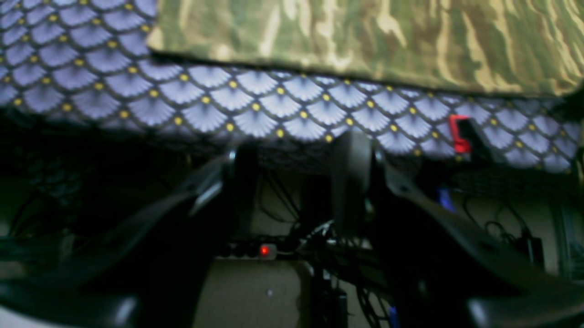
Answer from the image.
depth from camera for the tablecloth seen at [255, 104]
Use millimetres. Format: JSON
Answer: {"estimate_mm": 201}
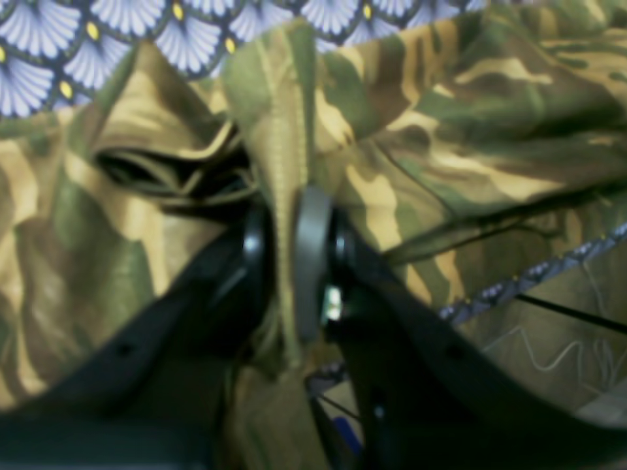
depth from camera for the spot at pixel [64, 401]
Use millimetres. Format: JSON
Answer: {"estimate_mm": 50}
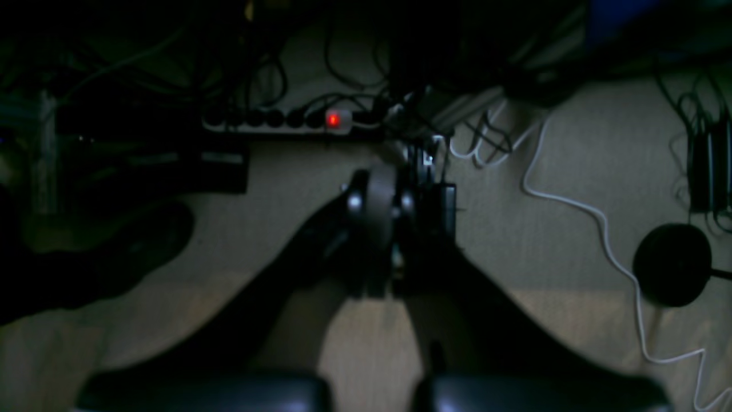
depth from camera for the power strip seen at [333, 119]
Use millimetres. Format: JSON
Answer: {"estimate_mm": 666}
